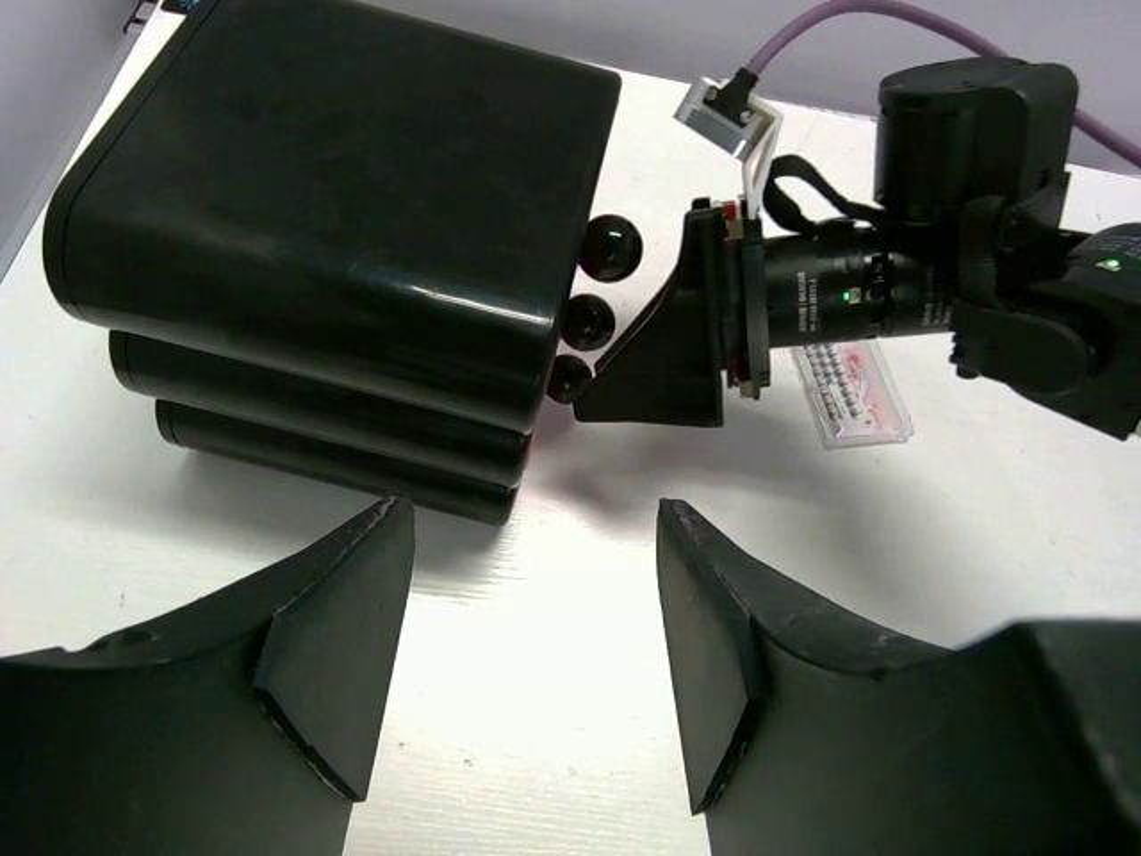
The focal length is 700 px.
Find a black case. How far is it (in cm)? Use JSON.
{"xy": [330, 204], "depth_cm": 26.6}
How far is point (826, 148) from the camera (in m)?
0.61
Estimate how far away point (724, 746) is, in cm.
8.6
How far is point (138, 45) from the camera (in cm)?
54.8
